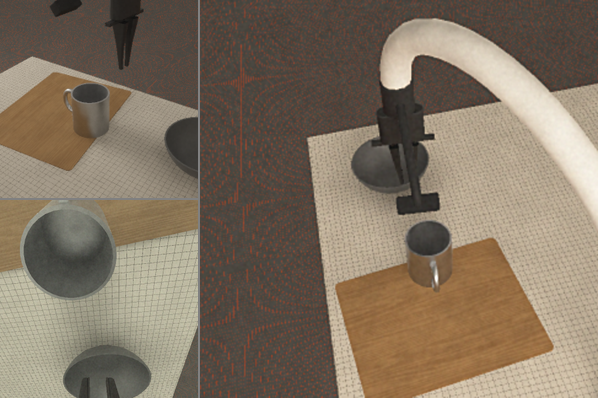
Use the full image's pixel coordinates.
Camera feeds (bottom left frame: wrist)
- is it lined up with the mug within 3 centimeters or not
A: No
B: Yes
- A
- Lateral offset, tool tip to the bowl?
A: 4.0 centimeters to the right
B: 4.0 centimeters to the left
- A
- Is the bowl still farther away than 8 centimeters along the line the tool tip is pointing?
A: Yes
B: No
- A
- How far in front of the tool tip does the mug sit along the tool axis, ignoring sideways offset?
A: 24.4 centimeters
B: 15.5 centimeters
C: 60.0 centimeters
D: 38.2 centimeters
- B
